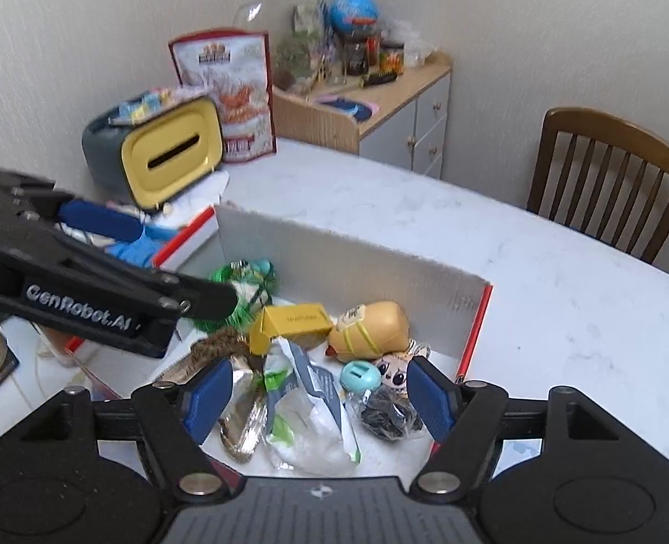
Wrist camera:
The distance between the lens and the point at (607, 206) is 37.1in.
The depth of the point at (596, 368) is 14.2in.
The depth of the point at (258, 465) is 12.2in.
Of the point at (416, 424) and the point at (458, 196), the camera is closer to the point at (416, 424).
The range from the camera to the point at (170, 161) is 21.8in.
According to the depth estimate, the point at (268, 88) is 23.6in from the camera.
